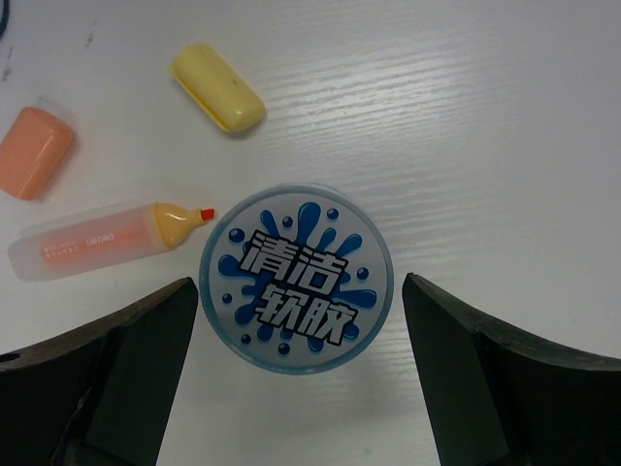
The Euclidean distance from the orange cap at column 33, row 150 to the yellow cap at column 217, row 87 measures 9.0 centimetres.
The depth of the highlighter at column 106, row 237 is 18.2 centimetres.
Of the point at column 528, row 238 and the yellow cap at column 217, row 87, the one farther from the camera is the point at column 528, row 238.
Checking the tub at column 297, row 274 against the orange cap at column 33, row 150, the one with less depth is the tub.
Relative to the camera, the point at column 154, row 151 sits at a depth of 18.5 centimetres.
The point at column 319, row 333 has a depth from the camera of 12.8 centimetres.
